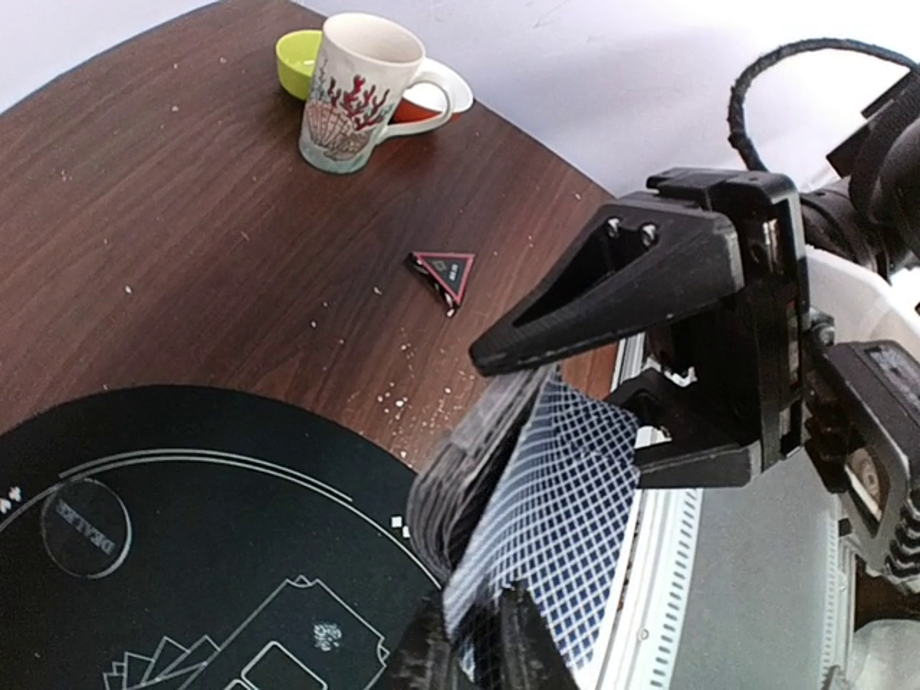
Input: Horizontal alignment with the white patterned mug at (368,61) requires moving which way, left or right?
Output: Left
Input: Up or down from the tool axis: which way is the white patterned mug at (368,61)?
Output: Up
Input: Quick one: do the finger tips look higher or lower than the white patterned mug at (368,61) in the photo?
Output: Lower
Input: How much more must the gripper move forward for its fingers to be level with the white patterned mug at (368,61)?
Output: 33.0 centimetres
